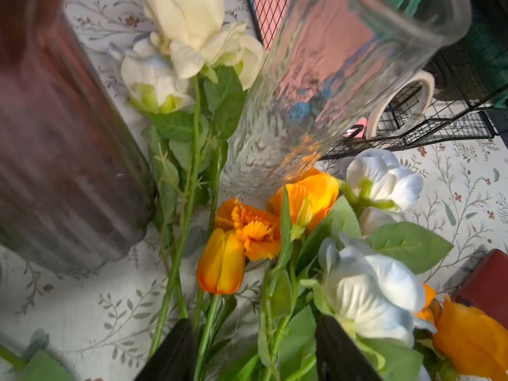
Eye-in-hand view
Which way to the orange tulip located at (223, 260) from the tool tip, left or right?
left
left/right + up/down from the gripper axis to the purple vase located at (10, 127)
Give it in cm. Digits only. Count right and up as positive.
-6.9, 7.0
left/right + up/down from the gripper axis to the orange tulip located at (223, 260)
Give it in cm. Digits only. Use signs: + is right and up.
-2.0, -3.3
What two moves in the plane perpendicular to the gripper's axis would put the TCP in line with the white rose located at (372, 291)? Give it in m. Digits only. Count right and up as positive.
0.072, -0.032
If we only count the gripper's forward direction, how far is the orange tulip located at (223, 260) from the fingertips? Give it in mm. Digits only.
72
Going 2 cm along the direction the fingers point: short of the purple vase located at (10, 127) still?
No.
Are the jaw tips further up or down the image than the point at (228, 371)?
Up.
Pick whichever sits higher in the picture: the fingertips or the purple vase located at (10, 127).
The purple vase located at (10, 127).
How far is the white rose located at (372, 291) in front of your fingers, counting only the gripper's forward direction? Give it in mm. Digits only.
46
